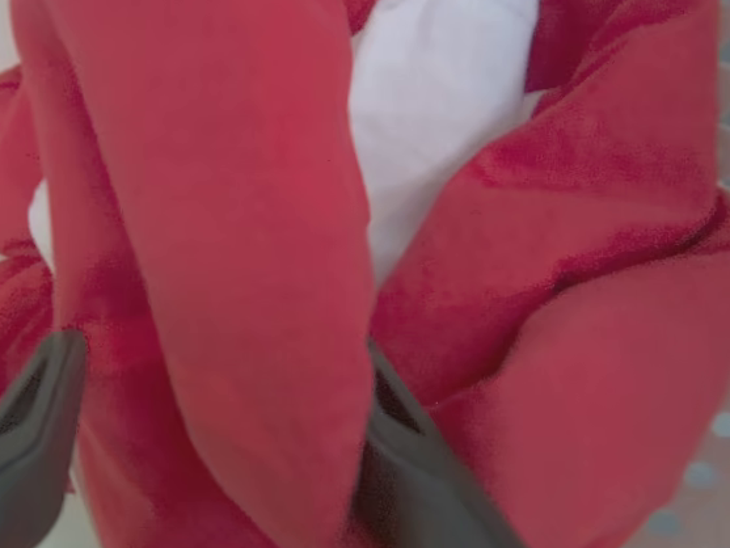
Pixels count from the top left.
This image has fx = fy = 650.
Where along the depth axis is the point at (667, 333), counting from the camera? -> 4.6 inches
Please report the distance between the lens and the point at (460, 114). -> 5.1 inches
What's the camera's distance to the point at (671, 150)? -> 5.0 inches
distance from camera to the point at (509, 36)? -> 5.2 inches
